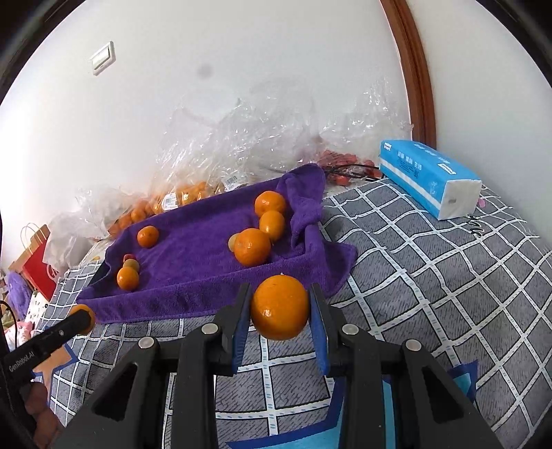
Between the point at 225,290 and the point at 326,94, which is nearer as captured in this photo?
the point at 225,290

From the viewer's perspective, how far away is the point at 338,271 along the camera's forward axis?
0.191 meters

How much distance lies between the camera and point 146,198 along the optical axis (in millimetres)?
477

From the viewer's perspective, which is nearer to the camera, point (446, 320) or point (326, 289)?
point (446, 320)

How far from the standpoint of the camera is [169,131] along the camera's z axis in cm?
36.6

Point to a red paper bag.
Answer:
(37, 255)

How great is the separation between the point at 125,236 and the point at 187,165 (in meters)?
0.202

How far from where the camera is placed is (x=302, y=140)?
0.329 m

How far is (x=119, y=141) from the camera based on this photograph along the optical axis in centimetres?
41.7

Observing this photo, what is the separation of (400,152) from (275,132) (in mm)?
200

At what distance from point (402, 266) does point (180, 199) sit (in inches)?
16.25

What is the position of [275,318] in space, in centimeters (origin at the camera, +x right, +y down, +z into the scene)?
(-0.2, 3.9, 9.6)

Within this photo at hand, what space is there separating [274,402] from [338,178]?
13.19 inches

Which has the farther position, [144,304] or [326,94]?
[326,94]

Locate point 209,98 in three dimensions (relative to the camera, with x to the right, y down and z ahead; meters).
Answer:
(-0.163, -0.317, 0.399)

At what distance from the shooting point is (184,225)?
34.6cm

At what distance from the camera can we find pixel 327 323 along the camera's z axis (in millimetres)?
82

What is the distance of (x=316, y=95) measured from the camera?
1.347 feet

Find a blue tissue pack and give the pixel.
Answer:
[428, 178]
